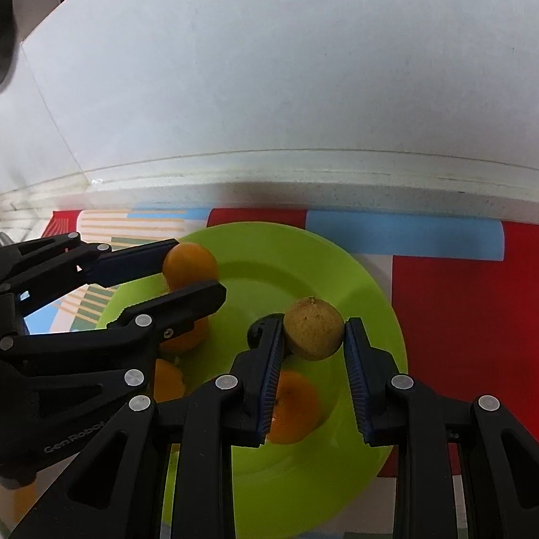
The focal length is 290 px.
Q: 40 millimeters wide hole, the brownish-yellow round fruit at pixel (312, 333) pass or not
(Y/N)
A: Y.
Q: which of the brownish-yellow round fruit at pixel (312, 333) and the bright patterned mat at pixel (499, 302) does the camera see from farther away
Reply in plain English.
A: I think the bright patterned mat.
